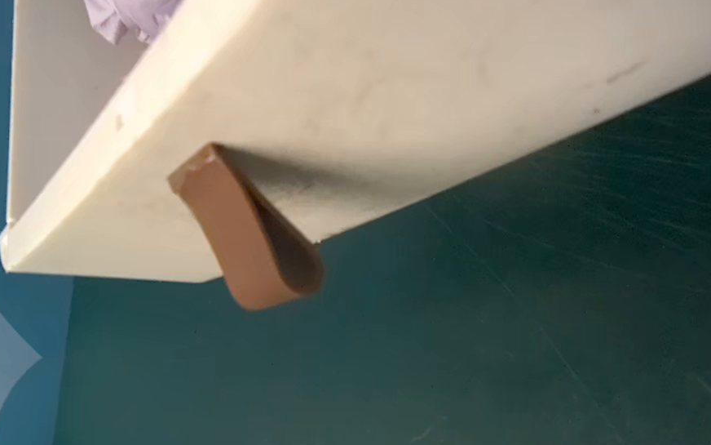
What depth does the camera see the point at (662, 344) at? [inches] 6.5 in.
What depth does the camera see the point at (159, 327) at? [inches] 16.3 in.
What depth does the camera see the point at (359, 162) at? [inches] 5.1 in.
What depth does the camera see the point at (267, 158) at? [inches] 4.7 in.
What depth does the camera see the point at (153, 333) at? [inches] 16.7 in.
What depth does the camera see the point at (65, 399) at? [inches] 23.2 in.
